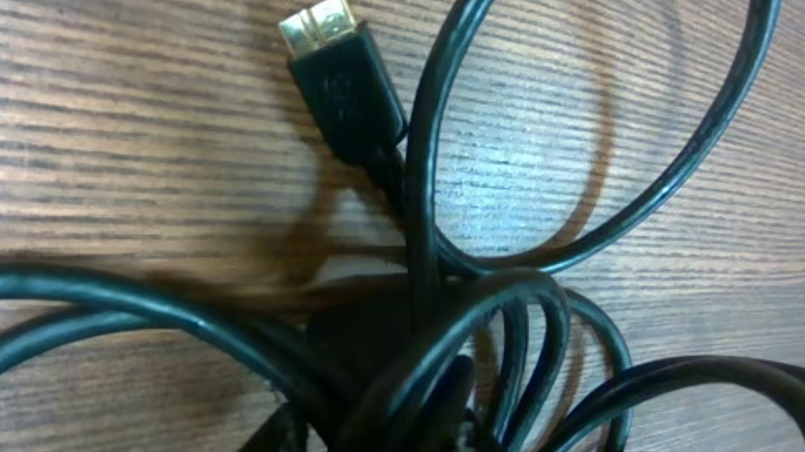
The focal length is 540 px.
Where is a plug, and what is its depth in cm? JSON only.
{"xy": [338, 70], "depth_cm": 9.1}
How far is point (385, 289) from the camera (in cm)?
11.9
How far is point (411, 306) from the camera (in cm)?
10.4
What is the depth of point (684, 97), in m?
0.160
